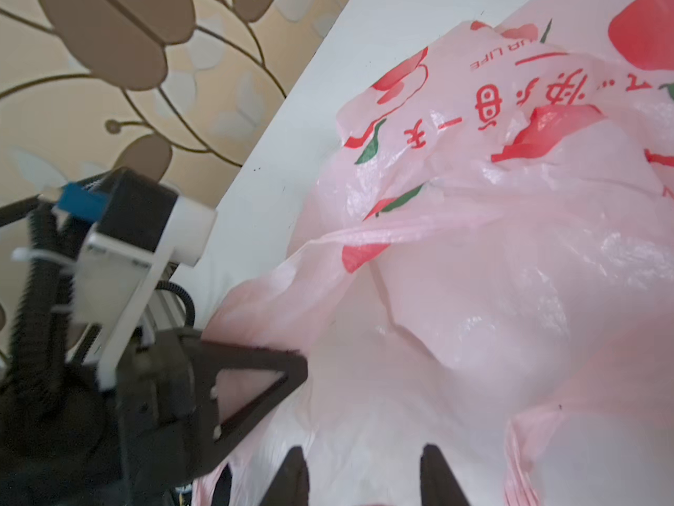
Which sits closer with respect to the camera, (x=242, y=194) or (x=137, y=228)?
(x=137, y=228)

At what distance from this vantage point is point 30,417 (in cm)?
15.0

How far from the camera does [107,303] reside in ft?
0.552

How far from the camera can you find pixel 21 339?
146mm

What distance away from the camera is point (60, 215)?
0.169 metres

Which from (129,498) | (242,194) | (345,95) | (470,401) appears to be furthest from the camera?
(242,194)

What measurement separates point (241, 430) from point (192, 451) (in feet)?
0.119

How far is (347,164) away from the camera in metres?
0.229

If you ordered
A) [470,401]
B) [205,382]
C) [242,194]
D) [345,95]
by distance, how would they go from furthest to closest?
[242,194] > [345,95] > [470,401] > [205,382]

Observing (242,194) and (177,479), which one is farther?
(242,194)

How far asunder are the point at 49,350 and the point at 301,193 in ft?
0.988

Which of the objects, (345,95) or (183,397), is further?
(345,95)

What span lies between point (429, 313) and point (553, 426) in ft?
0.346

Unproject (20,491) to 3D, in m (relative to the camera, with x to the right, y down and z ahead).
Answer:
(-0.124, 0.088, 0.146)

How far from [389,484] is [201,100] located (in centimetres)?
51.1

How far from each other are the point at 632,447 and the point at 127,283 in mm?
277

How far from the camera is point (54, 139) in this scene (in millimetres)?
456

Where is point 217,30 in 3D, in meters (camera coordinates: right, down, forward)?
(-0.158, -0.281, 0.500)

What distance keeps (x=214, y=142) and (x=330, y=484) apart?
474 millimetres

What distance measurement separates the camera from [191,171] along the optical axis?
0.563 meters

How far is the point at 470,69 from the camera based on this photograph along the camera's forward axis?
0.201 metres

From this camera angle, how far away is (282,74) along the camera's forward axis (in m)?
0.575

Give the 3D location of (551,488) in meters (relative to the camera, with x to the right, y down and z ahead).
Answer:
(0.129, 0.132, 0.196)
